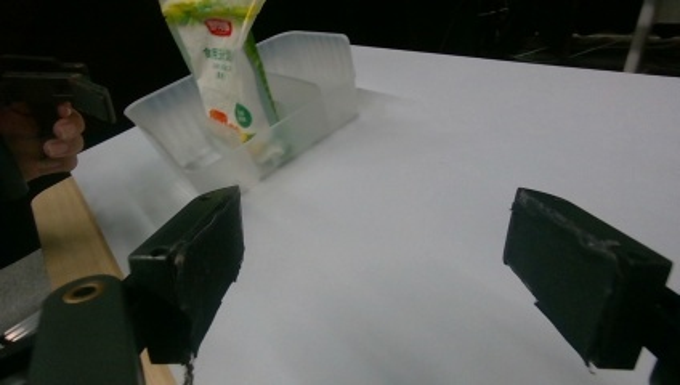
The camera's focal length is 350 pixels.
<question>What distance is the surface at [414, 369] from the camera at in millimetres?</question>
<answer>196 mm.</answer>
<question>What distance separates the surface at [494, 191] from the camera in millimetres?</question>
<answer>287 mm.</answer>
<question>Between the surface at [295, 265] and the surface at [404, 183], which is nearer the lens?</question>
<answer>The surface at [295, 265].</answer>
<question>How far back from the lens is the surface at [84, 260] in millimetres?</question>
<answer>344 mm.</answer>
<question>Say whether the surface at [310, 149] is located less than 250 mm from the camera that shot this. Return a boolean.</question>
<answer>False</answer>
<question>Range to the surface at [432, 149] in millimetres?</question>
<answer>350 mm.</answer>
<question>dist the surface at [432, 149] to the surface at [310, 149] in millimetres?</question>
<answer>137 mm.</answer>
